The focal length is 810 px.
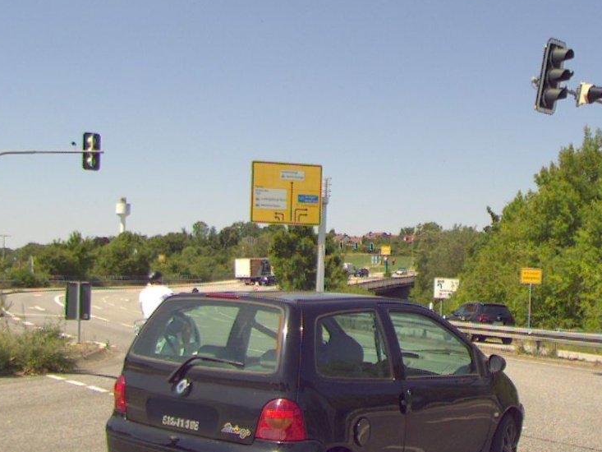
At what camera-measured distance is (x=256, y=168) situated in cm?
4805

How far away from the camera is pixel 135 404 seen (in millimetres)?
4259

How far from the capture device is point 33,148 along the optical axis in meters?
31.2

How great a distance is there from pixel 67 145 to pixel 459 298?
28.6m

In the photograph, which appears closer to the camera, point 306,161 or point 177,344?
point 177,344

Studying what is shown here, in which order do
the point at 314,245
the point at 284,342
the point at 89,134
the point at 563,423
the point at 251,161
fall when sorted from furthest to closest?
1. the point at 314,245
2. the point at 251,161
3. the point at 89,134
4. the point at 563,423
5. the point at 284,342

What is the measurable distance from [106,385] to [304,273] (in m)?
55.5

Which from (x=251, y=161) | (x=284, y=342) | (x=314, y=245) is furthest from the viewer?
(x=314, y=245)

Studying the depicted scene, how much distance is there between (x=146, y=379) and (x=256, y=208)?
43800 mm

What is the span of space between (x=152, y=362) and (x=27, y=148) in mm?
28516

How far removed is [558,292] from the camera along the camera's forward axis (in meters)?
36.2

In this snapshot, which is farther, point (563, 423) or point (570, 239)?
point (570, 239)

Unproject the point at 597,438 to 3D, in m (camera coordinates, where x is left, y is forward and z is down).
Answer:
(-3.15, 8.26, 2.16)

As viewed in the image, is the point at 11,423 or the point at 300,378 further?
the point at 11,423

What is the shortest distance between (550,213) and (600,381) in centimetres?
2796

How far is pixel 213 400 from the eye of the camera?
400 cm

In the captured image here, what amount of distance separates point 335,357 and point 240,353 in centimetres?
67

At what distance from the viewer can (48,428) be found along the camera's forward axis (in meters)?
7.95

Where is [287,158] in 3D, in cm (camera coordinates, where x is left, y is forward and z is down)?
(69, 4849, -381)

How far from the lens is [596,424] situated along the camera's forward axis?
30.0 feet

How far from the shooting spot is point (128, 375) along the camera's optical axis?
4.36 meters

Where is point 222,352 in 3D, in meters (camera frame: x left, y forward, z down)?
(0.40, 4.23, 0.64)

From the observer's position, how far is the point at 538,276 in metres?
36.5
